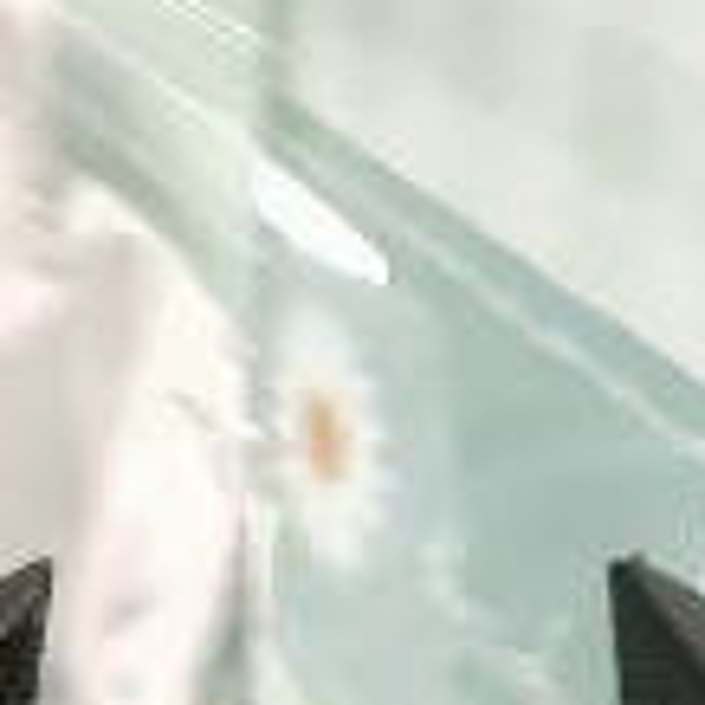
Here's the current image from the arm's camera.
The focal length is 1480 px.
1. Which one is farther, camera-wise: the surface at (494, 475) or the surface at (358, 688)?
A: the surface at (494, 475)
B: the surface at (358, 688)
B
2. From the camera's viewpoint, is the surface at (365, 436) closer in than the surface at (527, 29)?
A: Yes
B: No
B
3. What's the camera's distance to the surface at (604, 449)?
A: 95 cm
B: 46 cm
B
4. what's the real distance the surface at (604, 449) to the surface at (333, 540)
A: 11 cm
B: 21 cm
B
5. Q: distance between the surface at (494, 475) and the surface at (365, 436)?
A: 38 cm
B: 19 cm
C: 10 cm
C
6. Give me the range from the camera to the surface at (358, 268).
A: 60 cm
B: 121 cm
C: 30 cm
A
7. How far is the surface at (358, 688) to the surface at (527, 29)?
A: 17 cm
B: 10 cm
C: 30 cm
C
